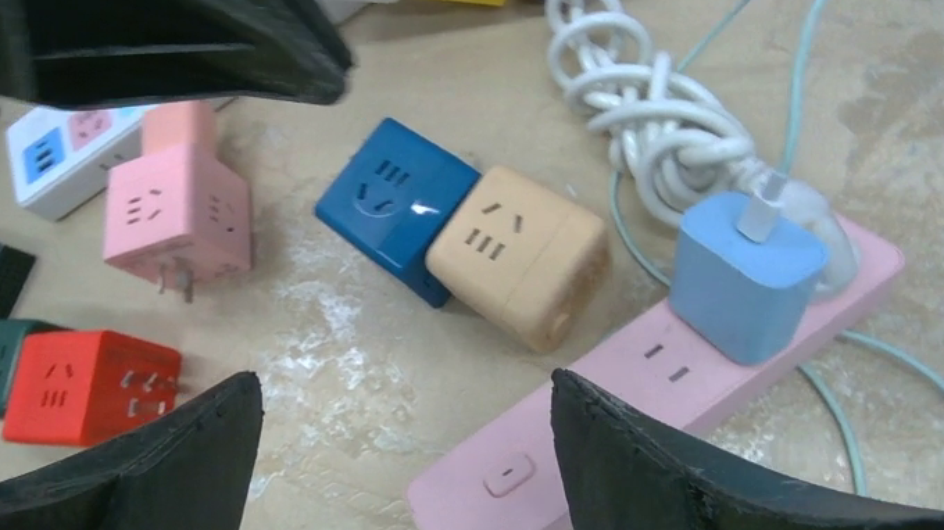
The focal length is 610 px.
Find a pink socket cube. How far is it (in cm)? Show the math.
Position in the image: (177, 196)
Edge pixels: (107, 217), (250, 217)
Size in the image = 250 - 107 = 143 px
True size ≈ 7.8 cm
Distance from the camera = focal length · true size / size in the image = 610 · 7.8 / 143 = 33.3 cm
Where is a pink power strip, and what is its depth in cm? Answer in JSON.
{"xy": [487, 504], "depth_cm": 21.4}
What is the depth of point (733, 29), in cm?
30.0
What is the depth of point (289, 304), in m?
0.34
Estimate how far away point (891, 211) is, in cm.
25.1
